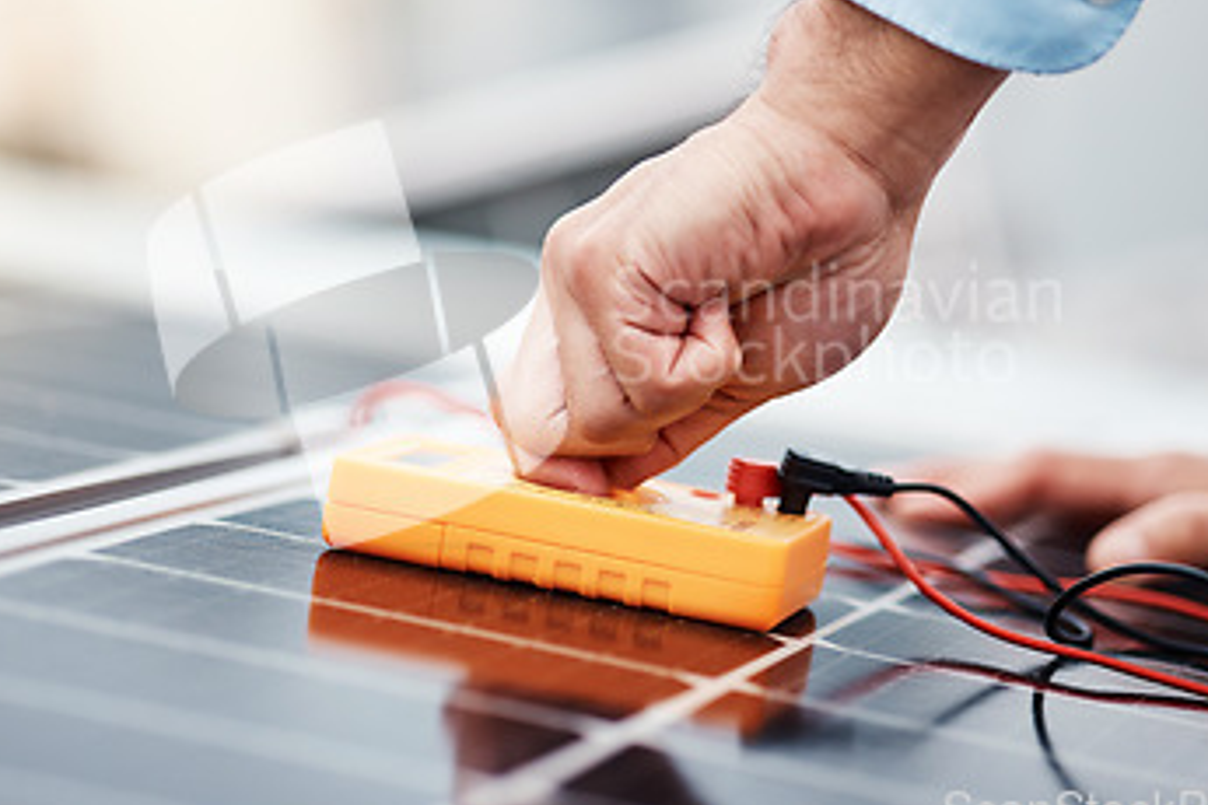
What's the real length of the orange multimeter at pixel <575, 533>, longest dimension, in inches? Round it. Roughly 5 inches.
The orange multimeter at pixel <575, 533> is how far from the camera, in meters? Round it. Around 0.70 meters.
